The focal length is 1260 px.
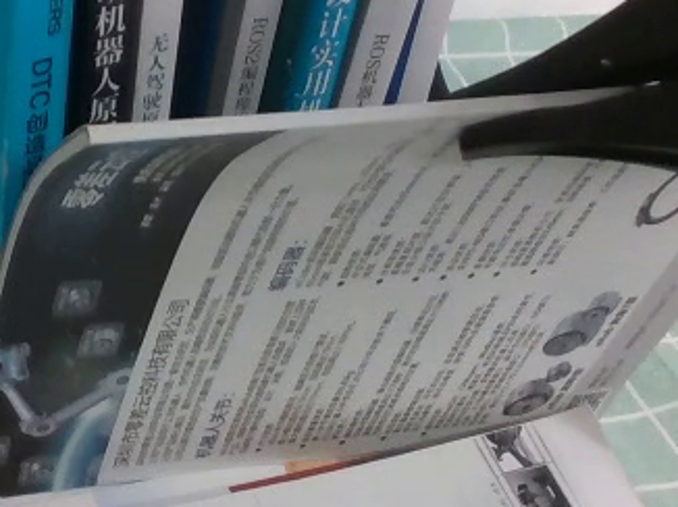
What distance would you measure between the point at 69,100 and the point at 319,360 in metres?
0.142

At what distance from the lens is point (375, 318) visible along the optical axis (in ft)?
1.448

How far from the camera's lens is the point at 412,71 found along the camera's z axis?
450 millimetres

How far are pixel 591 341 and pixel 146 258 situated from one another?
0.220 meters

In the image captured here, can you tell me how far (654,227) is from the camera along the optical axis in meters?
0.459

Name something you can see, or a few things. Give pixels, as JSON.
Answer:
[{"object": "dark blue band", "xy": [42, 370]}]

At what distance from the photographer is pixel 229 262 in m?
0.383

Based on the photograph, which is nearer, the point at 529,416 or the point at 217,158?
the point at 217,158

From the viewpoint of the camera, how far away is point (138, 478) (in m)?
0.471

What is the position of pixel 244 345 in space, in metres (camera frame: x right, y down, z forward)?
(-0.032, 0.031, 0.424)

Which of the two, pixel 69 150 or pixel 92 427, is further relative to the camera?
pixel 92 427

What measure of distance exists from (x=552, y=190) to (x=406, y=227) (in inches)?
1.95

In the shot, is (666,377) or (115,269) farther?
(666,377)

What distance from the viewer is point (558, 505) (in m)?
0.528

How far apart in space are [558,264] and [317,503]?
0.130 metres

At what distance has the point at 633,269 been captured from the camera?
1.573 feet

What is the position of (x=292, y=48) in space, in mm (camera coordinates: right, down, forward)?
(-15, -64, 405)

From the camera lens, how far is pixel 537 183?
1.336 feet
